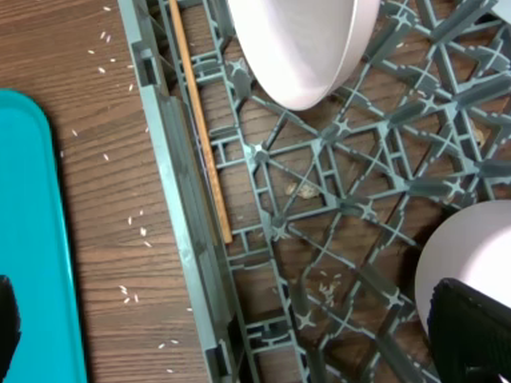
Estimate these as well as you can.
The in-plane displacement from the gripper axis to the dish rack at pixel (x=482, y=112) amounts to 193mm to the right and 42mm down.
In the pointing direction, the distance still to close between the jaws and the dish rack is 231mm.
